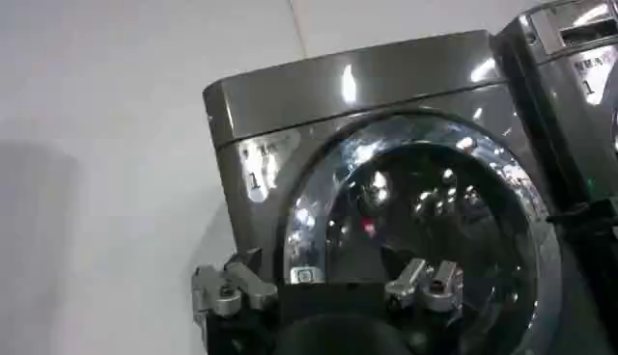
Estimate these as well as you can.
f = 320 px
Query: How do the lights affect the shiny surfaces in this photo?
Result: They make bright white reflections and glare on the metal and glass.
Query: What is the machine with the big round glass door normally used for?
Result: Washing or drying clothes
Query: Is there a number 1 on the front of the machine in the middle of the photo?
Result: Yes, there is a number 1 on a label at its upper left.
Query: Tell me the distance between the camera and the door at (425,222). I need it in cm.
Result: 69.8
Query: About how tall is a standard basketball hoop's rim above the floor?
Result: The rim is about 3.05 metres, or 10 feet, above the floor.
